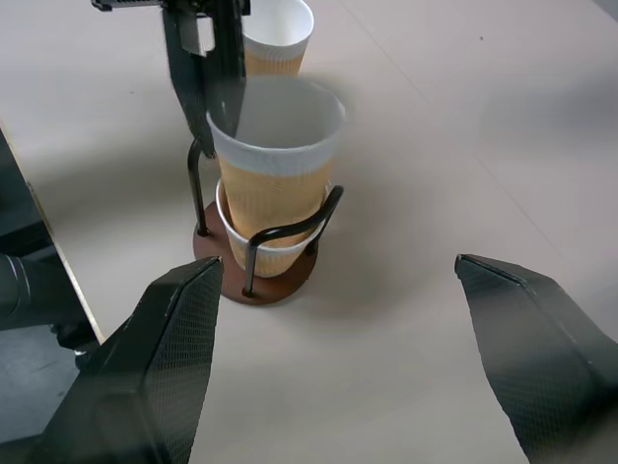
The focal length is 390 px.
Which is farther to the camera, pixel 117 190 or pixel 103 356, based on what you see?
pixel 117 190

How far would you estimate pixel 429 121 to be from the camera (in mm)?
418

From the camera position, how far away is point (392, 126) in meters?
0.41

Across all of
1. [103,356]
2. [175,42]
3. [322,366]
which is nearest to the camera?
[103,356]

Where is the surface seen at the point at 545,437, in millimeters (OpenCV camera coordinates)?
(42, 37, 69)

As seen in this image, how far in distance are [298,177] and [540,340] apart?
5.45 inches

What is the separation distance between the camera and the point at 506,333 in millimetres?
80

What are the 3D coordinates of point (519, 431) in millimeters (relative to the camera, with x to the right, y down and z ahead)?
(41, 39, 76)

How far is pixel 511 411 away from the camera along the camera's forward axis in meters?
0.08

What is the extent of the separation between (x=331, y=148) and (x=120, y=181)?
0.22 metres

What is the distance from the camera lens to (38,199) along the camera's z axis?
31.3cm

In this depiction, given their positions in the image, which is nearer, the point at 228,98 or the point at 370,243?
the point at 228,98

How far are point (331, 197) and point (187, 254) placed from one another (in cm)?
15.4

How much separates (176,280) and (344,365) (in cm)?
24.5

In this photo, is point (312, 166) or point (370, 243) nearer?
point (312, 166)

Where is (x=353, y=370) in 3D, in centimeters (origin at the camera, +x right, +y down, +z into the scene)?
(3.4, 10.7, 29.8)

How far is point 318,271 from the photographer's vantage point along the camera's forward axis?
1.065 ft

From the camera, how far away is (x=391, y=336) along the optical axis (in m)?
0.31

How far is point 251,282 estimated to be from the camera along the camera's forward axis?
265 mm

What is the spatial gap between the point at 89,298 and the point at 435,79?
1.351 feet

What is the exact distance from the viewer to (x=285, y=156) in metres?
0.18

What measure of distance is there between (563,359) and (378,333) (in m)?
0.26

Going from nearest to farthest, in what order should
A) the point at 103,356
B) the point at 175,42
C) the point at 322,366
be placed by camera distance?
1. the point at 103,356
2. the point at 175,42
3. the point at 322,366
